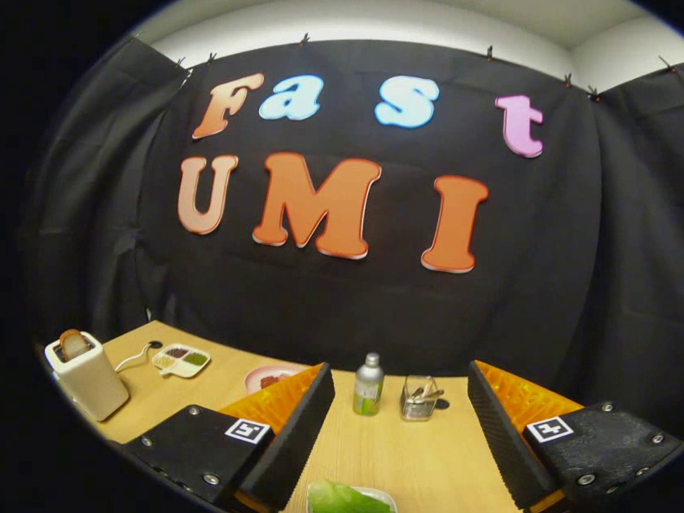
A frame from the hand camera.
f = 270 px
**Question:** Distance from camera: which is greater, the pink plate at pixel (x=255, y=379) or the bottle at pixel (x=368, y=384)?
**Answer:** pink plate

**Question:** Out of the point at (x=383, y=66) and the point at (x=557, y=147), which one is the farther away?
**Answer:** point at (x=383, y=66)

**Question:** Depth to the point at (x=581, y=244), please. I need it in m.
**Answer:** 0.597

